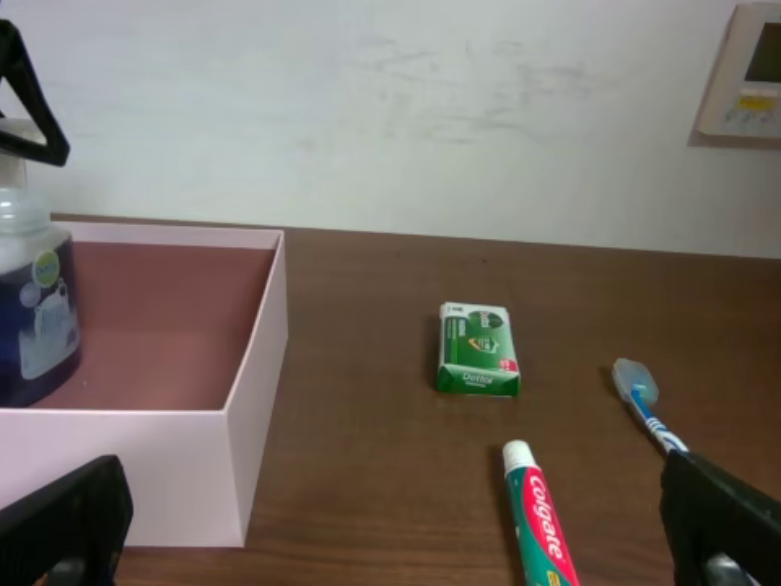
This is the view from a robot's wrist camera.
<question>need width of the green carton @ (475, 358)</question>
<answer>5.2 cm</answer>
<question>what is distance of the toothpaste tube @ (552, 546) to the camera</question>
<answer>25.4 cm</answer>
<question>What is the depth value of the green carton @ (475, 358)?</question>
<answer>37.4 cm</answer>
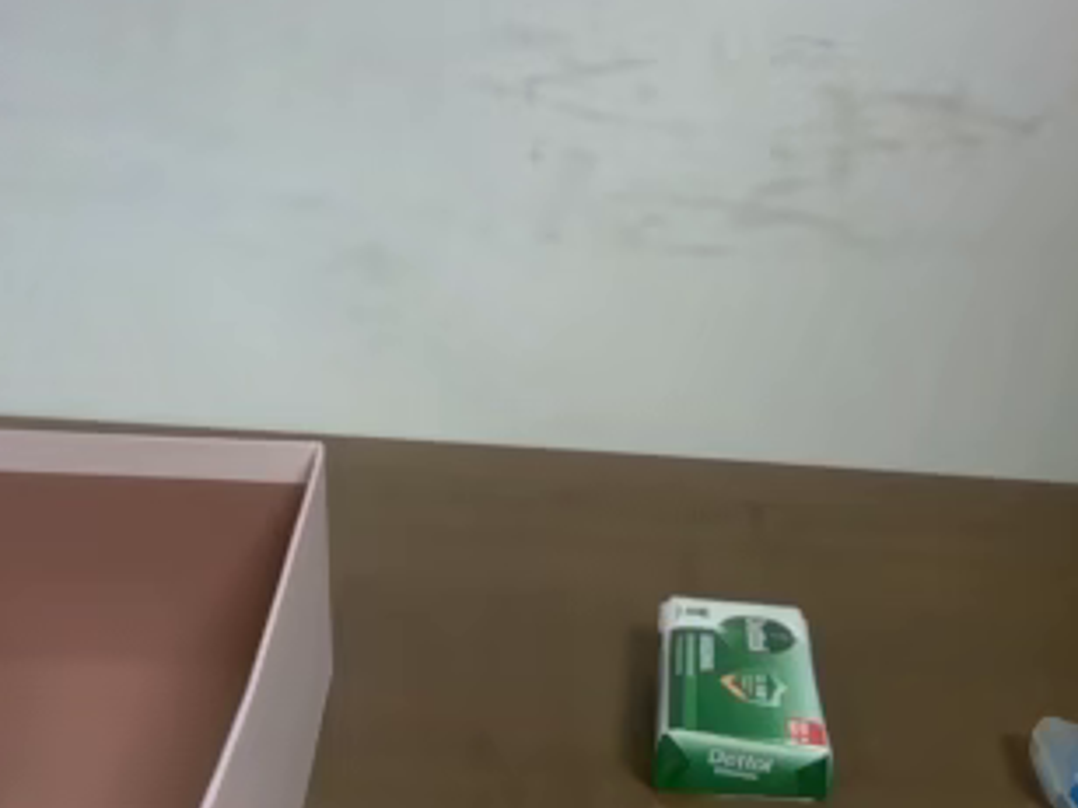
<question>what is distance of the green carton @ (743, 746) to the camera</question>
<answer>36.5 cm</answer>
